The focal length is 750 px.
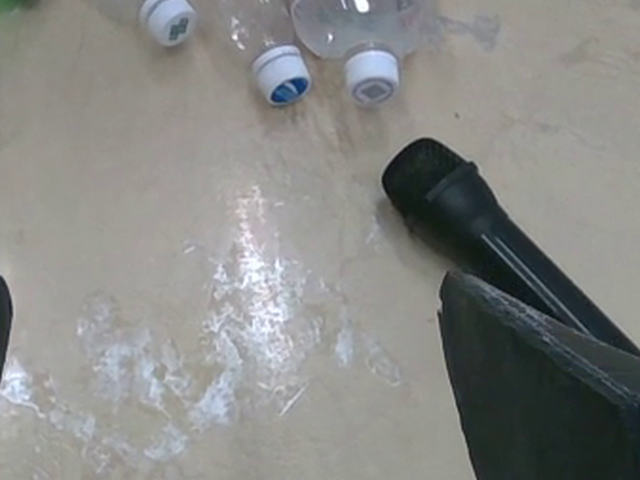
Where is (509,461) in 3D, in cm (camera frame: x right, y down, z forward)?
(2.9, 3.4, 12.0)

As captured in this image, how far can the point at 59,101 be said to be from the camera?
1.472 ft

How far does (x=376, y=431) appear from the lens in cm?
38.1

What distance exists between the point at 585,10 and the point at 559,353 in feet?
1.575

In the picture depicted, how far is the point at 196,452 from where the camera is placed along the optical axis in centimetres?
36.6

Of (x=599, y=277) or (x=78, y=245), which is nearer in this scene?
(x=78, y=245)

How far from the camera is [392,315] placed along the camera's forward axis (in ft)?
1.344

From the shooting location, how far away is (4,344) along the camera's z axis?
5.59 inches

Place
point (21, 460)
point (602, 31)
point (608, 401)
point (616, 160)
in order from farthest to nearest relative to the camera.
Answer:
point (602, 31) > point (616, 160) > point (21, 460) > point (608, 401)

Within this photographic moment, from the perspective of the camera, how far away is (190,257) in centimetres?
41.2

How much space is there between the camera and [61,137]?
437mm

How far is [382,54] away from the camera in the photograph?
1.385 ft

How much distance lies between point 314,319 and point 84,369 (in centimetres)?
12.3

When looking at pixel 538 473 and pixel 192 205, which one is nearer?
pixel 538 473

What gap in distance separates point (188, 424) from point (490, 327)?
272 mm

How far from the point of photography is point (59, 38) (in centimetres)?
47.1

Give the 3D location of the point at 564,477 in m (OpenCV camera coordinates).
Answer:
(0.031, 0.031, 0.102)

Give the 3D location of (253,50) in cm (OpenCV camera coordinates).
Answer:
(-4.3, -12.1, 47.0)

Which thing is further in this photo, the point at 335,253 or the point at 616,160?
the point at 616,160

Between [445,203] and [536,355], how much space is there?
0.289 metres

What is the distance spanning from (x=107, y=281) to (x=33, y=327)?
0.150ft

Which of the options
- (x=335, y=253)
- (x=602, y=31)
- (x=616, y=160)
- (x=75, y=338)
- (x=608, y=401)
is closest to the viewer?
(x=608, y=401)

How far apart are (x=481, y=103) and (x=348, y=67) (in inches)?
4.01
